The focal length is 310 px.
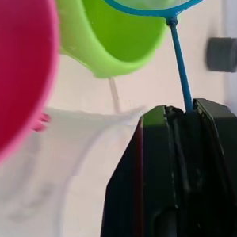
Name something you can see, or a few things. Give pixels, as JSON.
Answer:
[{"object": "clear cup", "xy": [37, 184]}]

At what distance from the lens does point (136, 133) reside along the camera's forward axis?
71 mm

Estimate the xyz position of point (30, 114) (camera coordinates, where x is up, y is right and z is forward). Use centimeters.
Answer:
(0.2, -3.7, 13.6)

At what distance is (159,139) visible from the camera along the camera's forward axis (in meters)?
0.067

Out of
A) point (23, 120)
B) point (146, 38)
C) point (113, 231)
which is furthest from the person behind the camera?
point (146, 38)

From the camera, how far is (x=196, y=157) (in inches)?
2.63

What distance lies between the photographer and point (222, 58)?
0.477 m

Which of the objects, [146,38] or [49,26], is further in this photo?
[146,38]

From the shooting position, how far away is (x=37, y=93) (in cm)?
13.9

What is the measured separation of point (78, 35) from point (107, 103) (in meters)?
0.144

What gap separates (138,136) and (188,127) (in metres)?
0.013

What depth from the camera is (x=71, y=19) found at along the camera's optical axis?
6.65 inches

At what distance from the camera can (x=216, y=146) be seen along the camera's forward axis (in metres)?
0.062

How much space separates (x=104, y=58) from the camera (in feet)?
0.600

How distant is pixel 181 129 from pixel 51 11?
9.4cm

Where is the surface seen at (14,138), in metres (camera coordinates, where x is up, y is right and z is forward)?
(-0.008, -0.042, 0.130)

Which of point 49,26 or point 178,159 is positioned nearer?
point 178,159
